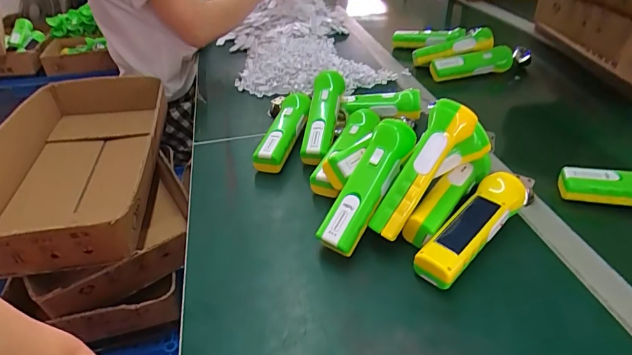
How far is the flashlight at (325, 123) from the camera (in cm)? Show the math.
Edge pixels: (332, 70), (313, 165)
Actual span ~ 14.8 cm
Span in the image = sqrt((332 - 313)**2 + (165 - 70)**2) = 97 px
Focal length ~ 410 px
Distance = focal length * actual span / span in the image = 410 * 14.8 / 97 = 62.6 cm
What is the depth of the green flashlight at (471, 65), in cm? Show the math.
Edge pixels: (430, 73), (512, 55)
Actual span ~ 17.6 cm
Span in the image = sqrt((512 - 430)**2 + (73 - 55)**2) = 84 px
Distance = focal length * actual span / span in the image = 410 * 17.6 / 84 = 85.9 cm
